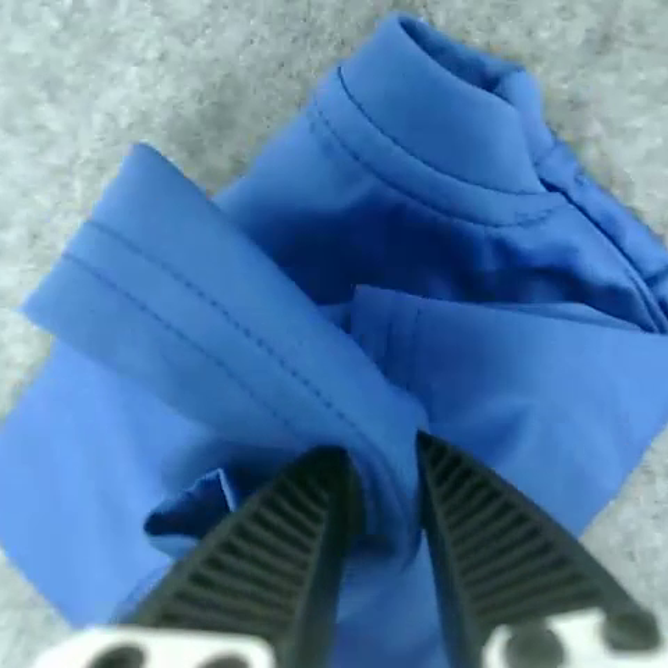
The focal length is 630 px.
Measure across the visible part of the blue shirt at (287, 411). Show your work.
Actual size: about 18.1 cm
Edge pixels: (74, 625), (558, 141)
Size in pixels = sqrt((558 - 74)^2 + (625 - 141)^2) = 684 px
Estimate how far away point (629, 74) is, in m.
0.162
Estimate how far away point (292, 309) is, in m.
0.114
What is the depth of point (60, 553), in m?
0.170
